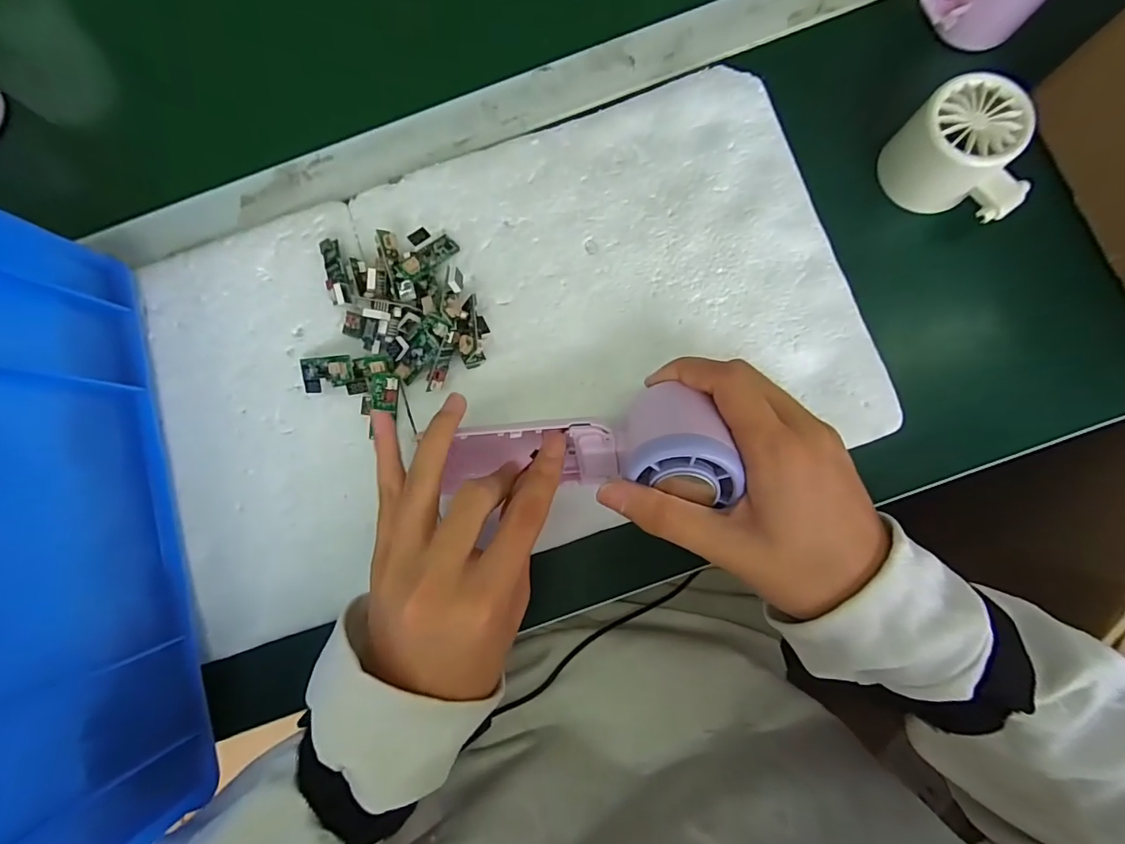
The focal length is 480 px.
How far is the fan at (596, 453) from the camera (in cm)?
24.7
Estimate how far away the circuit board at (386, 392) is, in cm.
28.1
